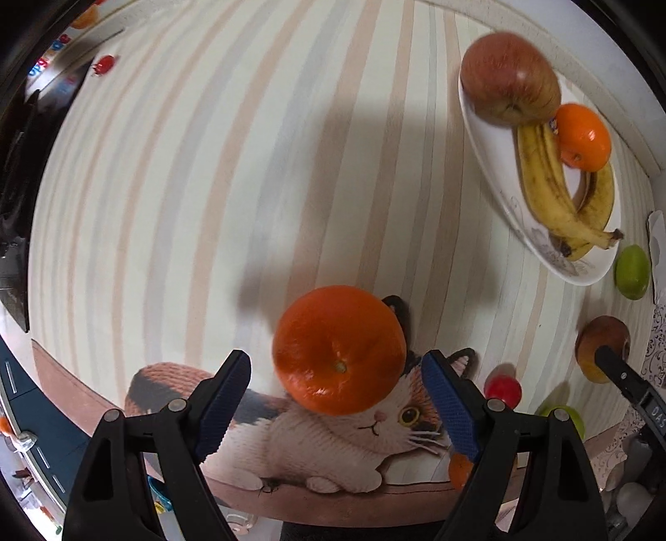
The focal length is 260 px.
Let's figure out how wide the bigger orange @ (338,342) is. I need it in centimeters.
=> Just about 5.9 cm.
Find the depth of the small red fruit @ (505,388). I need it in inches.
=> I'd estimate 5.4 in.
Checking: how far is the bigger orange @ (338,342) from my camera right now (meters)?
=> I'd say 0.099 m.
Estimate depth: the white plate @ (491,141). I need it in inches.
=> It's 5.2 in away.
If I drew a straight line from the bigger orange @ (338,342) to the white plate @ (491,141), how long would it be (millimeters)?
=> I get 164 mm.
